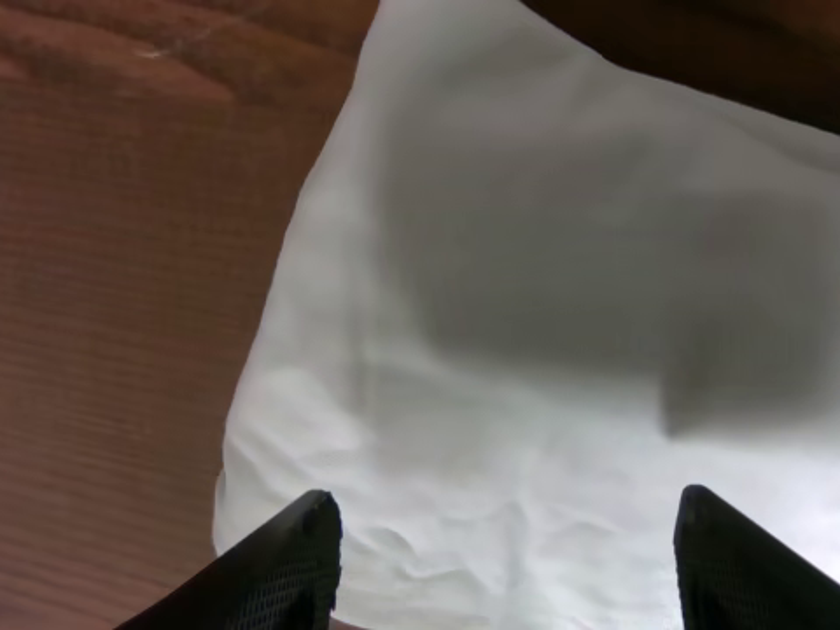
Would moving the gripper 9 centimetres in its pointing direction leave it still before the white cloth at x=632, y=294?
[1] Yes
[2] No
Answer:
[2] No
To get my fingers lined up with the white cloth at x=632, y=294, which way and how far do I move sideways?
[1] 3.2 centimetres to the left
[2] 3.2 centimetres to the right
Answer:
[2] 3.2 centimetres to the right
